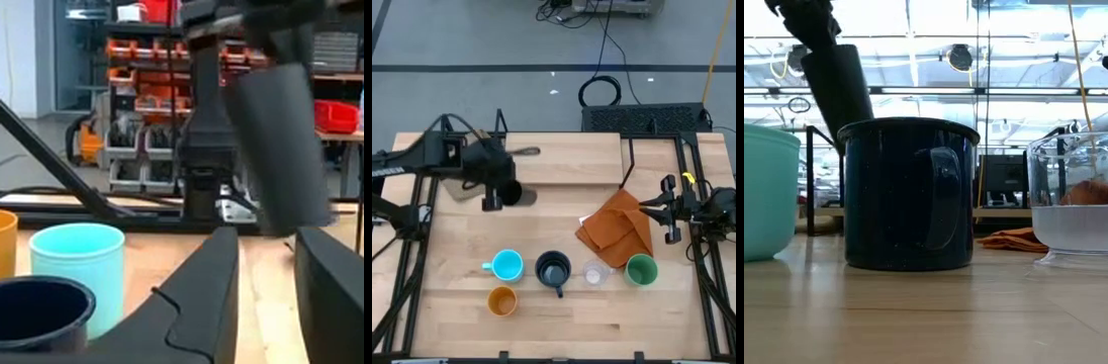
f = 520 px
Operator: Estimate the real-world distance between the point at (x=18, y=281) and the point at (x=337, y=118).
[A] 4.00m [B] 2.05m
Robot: B
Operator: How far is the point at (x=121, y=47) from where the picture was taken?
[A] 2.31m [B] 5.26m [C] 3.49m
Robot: A
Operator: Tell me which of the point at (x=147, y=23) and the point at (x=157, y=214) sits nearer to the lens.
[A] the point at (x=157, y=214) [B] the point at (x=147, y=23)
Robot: A
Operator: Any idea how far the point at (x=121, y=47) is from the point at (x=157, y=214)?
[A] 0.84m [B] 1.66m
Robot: B
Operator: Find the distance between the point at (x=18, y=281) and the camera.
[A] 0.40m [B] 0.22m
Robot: A
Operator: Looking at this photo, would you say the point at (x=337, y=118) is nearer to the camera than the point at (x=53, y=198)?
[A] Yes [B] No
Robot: B
